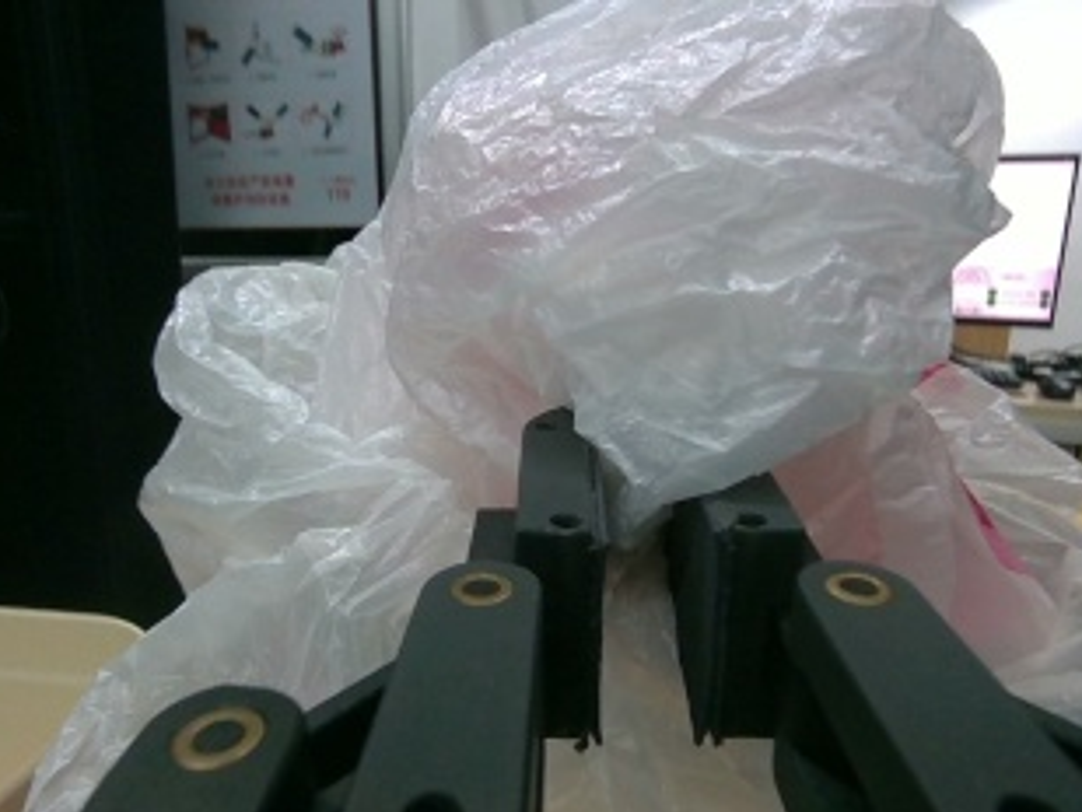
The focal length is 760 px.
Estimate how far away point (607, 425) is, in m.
0.110
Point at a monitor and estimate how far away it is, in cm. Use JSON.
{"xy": [1003, 278], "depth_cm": 156.1}
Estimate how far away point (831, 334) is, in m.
0.099
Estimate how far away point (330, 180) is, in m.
1.564
